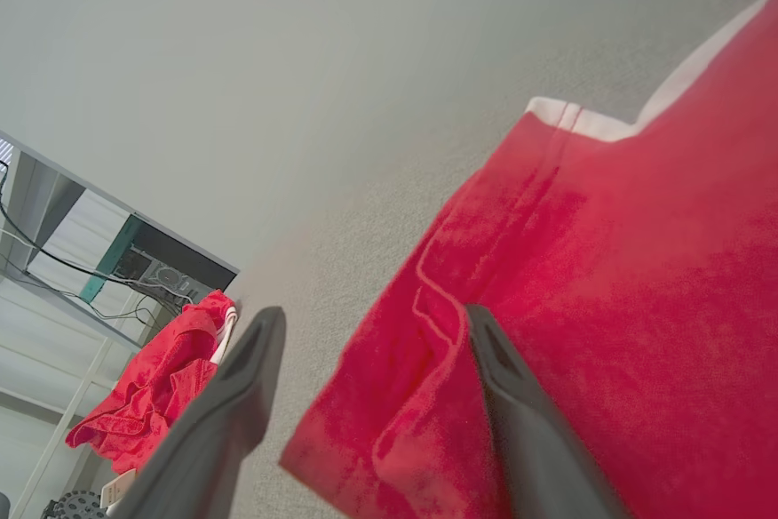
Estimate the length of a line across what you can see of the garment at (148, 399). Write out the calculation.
Physical size ≈ 19.7 cm
Edge pixels: (100, 455), (233, 302)
Size in the image = √((233 − 100)² + (455 − 302)²) = 203 px
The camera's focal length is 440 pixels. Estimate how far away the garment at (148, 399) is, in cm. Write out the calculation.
Distance from the camera = focal length × physical size / size in the image = 440 × 19.7 / 203 = 42.7 cm
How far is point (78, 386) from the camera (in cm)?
224.6
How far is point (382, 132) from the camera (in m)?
0.674
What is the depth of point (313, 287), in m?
0.335
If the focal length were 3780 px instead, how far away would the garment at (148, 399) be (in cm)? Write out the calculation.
Distance from the camera = focal length × physical size / size in the image = 3780 × 19.7 / 203 = 366.8 cm
